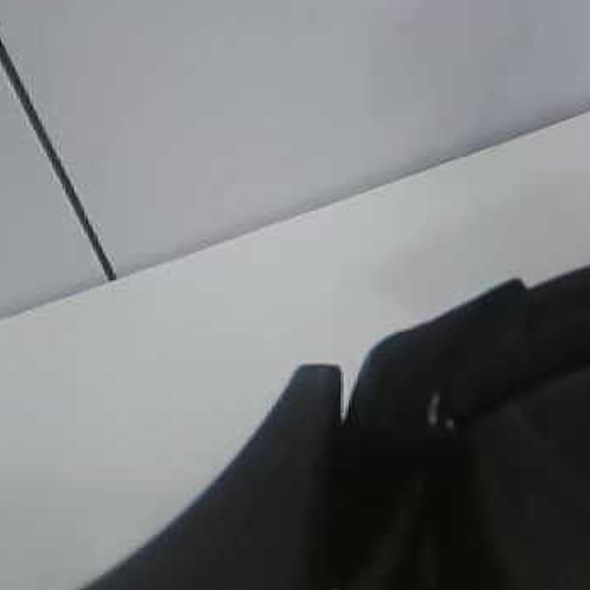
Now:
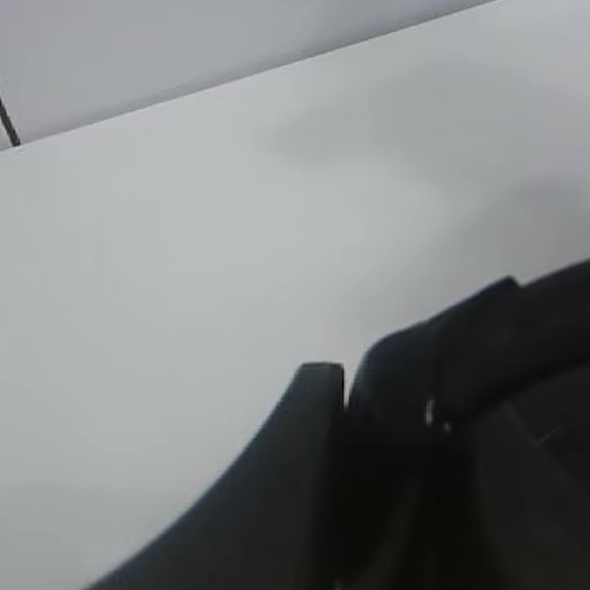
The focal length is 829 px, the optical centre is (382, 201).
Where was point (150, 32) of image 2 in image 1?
[248, 160]
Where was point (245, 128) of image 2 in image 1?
[346, 259]
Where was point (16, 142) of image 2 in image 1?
[111, 276]
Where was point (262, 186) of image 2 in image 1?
[366, 331]
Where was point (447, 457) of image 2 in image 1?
on the gripper
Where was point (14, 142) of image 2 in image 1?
[110, 276]
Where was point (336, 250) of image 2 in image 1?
hidden
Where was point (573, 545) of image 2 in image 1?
on the gripper
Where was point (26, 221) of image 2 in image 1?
[123, 370]
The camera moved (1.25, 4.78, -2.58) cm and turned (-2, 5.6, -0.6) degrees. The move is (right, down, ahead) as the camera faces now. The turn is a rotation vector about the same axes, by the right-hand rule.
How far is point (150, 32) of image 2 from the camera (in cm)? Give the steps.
In image 1: (248, 160)
Lens distortion: small
With the camera's turn undone = (248, 160) rotated by (2, -5.6, 0.6) degrees = (163, 128)
Parallax in y = 128 - 32 = 96 px
Pixels from centre = 128 - 201 = -73 px
Depth = (focal length * move down - pixels from centre * move ahead) / parallax = (829 * 4.78 - (-73) * (-2.58)) / 96 = (3962.62 - 188.34) / 96 = 3774.28 / 96 = 39.3 cm
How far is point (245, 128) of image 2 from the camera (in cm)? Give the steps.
In image 1: (346, 259)
Lens distortion: small
With the camera's turn undone = (346, 259) rotated by (2, -5.6, 0.6) degrees = (264, 230)
Parallax in y = 230 - 128 = 102 px
Pixels from centre = 230 - 201 = 29 px
Depth = (focal length * move down - pixels from centre * move ahead) / parallax = (829 * 4.78 - 29 * (-2.58)) / 102 = (3962.62 - (-74.82)) / 102 = 4037.44 / 102 = 39.6 cm
